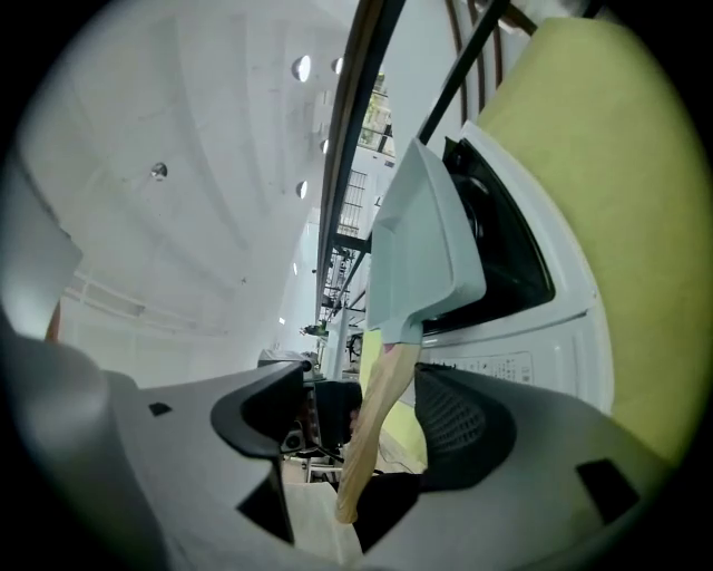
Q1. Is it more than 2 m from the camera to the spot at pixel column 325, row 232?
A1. no

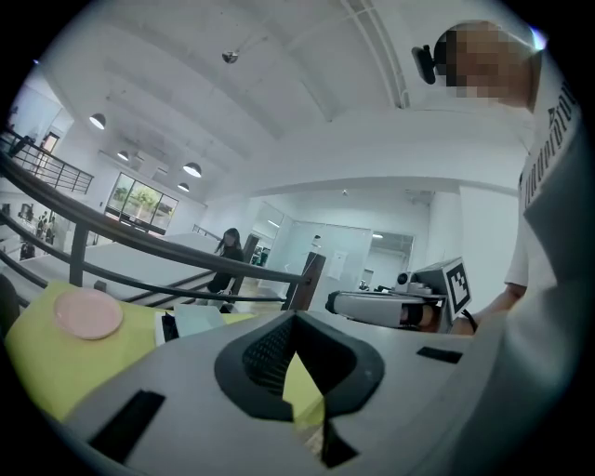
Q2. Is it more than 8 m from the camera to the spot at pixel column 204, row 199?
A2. no

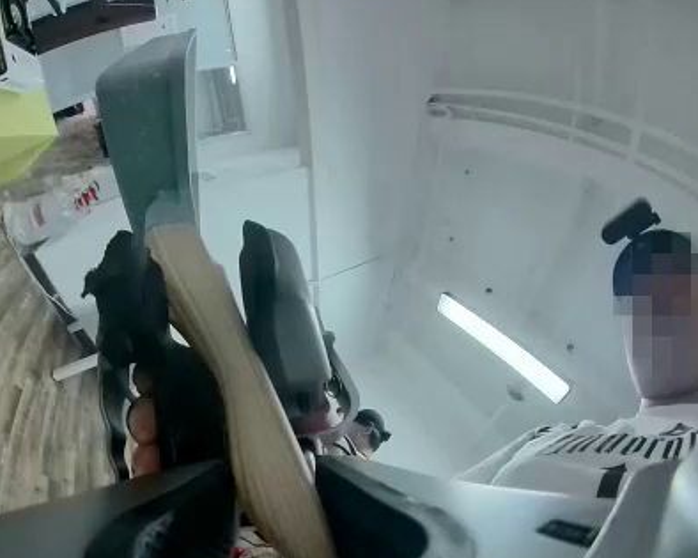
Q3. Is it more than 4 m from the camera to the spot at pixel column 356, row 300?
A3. no

